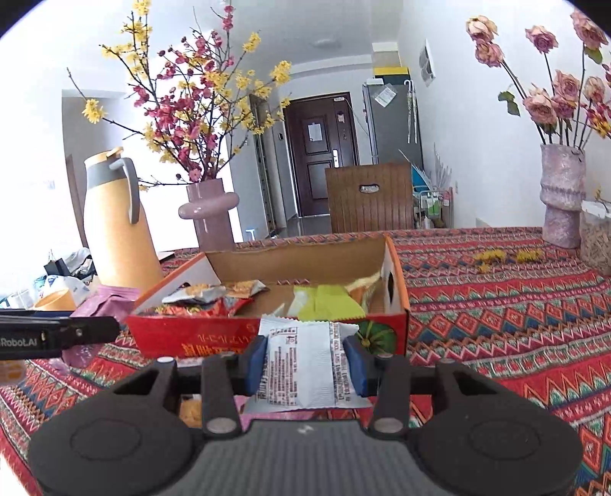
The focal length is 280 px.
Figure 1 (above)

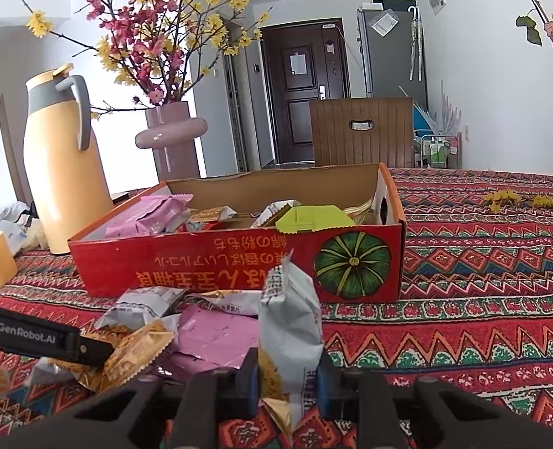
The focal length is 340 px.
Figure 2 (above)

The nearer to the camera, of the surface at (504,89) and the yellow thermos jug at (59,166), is the yellow thermos jug at (59,166).
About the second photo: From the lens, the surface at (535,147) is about 36.0 inches away.
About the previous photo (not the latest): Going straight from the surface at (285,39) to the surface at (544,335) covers 159.6 inches.
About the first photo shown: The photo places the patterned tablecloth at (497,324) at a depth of 11.3 inches.
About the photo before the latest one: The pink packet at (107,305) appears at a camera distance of 6.7 inches.
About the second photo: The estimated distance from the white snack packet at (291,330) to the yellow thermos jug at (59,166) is 20.2 inches.
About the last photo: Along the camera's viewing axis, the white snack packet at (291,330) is 4.3 inches out.
